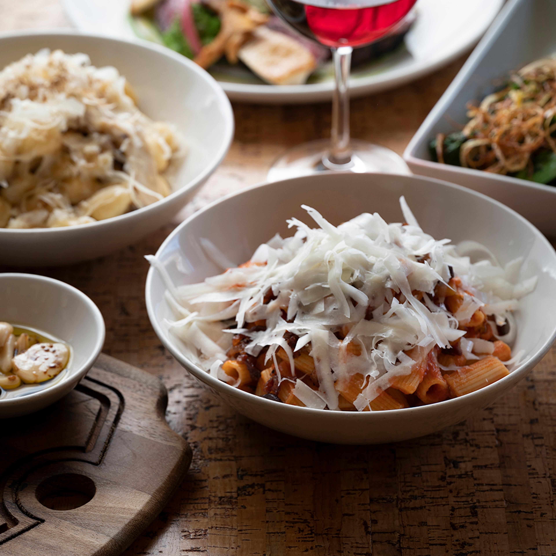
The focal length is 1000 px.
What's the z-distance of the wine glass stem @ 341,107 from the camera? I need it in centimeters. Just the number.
57.6
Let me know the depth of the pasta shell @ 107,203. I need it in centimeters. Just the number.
52.5
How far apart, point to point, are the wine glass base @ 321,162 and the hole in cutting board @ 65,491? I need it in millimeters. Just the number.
267
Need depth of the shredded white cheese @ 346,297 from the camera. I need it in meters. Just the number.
0.428
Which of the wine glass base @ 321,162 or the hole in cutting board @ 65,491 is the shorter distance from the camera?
hole in cutting board
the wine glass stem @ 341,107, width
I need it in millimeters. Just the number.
9
